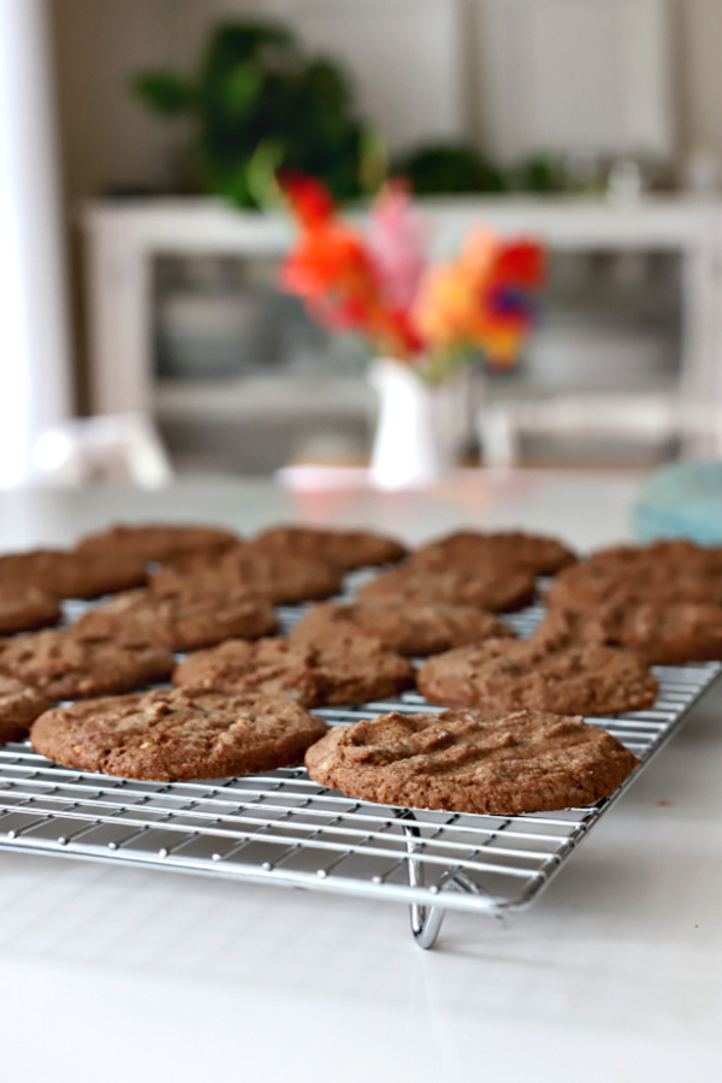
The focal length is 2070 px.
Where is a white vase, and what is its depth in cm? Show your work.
Location: (416, 425)
Opposite edges: (409, 485), (421, 379)
Span in pixels = √((421 - 409)² + (485 - 379)²) = 107 px
Physical span ≈ 15.0 cm
Depth = focal length · physical span / span in pixels = 2070 · 15.0 / 107 = 290.2 cm
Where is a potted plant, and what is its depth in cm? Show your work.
Location: (267, 116)
Opposite edges: (140, 72), (383, 166)
Span in pixels = √((383 - 140)² + (166 - 72)²) = 261 px
Physical span ≈ 52.6 cm
Depth = focal length · physical span / span in pixels = 2070 · 52.6 / 261 = 417.2 cm
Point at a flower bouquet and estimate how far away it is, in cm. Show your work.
Location: (410, 312)
Opposite edges: (314, 179), (451, 463)
Span in pixels = √((451 - 314)² + (463 - 179)²) = 315 px
Physical span ≈ 43.8 cm
Depth = focal length · physical span / span in pixels = 2070 · 43.8 / 315 = 287.8 cm
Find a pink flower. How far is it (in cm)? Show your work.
Location: (396, 246)
Opposite edges: (391, 184), (402, 309)
Span in pixels = √((402 - 391)² + (309 - 184)²) = 125 px
Physical span ≈ 17.5 cm
Depth = focal length · physical span / span in pixels = 2070 · 17.5 / 125 = 289.8 cm
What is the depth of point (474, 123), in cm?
429.5
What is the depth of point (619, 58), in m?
4.149
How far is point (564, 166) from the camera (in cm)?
417.1
